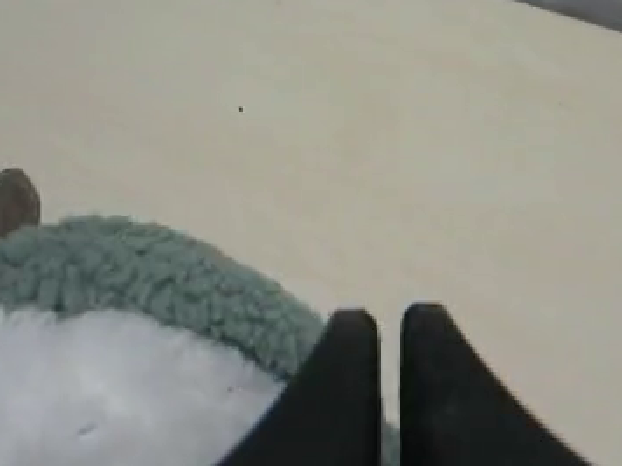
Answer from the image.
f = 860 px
What distance is the spot at pixel (56, 161) from the camera at, in inches? Digits only.
15.4
How far into the scene is the spot at pixel (518, 325), counting from the camera, in inches? Digits only.
14.1
Range to the spot at pixel (573, 77), in inches? Digits only.
16.5
Between the spot at pixel (483, 379) and the spot at pixel (254, 51), which is nearer the lens?
spot at pixel (483, 379)
Given 10 inches, is the spot at pixel (210, 68) nearer the camera than that?
No
the depth at the spot at pixel (449, 28), in inches? Digits only.
17.1
What's the straight distance from the spot at pixel (56, 161) over to the spot at pixel (449, 28), in inches? Digits only.
8.0
